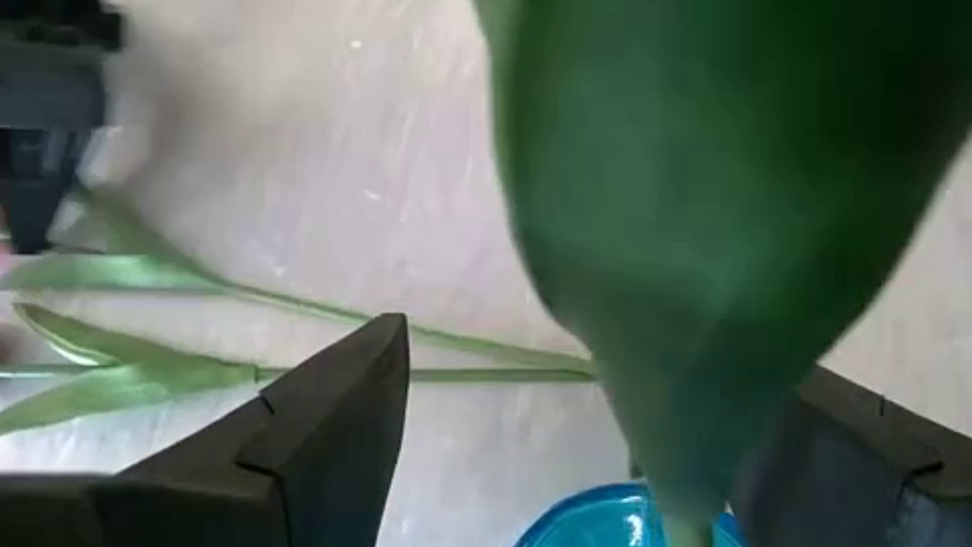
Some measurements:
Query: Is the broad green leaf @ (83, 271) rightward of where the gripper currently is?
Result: no
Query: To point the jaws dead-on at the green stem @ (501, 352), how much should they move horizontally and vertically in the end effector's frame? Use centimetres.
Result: 0.9 cm left, 6.4 cm down
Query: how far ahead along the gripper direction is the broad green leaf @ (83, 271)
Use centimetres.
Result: roughly 14.3 cm
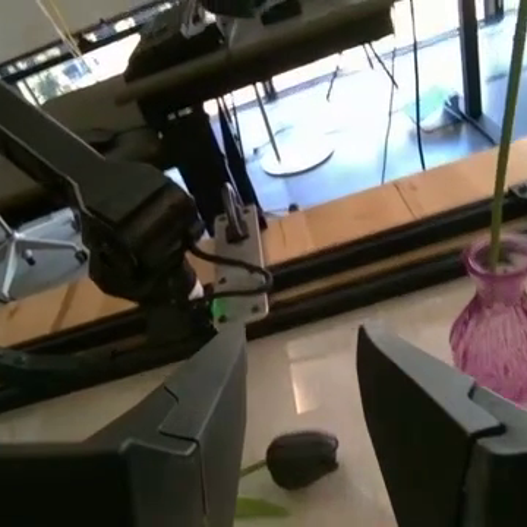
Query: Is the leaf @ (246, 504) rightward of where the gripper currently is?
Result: no
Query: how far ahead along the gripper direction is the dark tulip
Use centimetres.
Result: roughly 13.2 cm
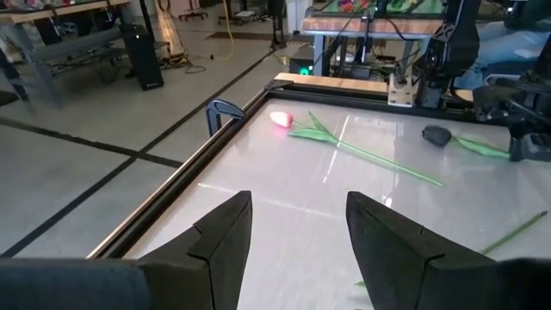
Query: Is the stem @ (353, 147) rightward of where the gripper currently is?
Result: yes
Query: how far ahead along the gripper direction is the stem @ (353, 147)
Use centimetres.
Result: roughly 38.8 cm
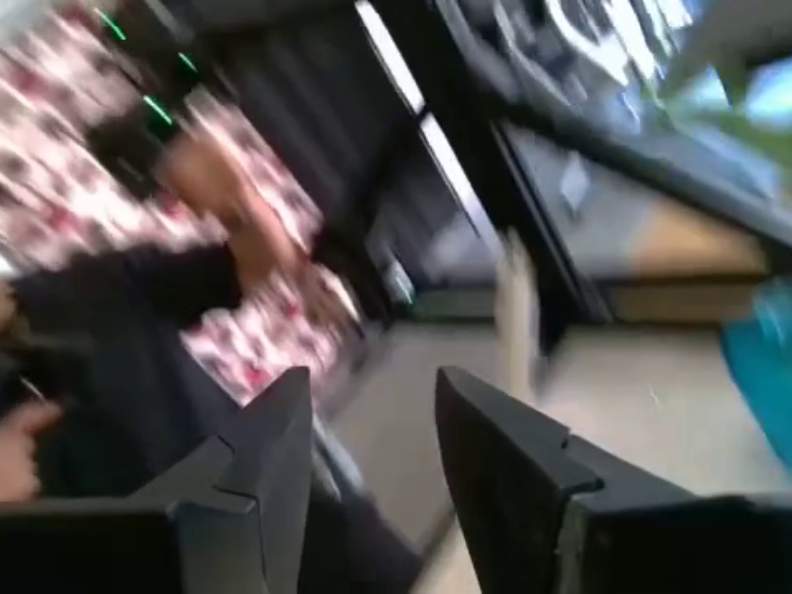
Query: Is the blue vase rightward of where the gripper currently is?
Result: yes
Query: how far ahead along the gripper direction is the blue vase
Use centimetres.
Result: roughly 12.2 cm
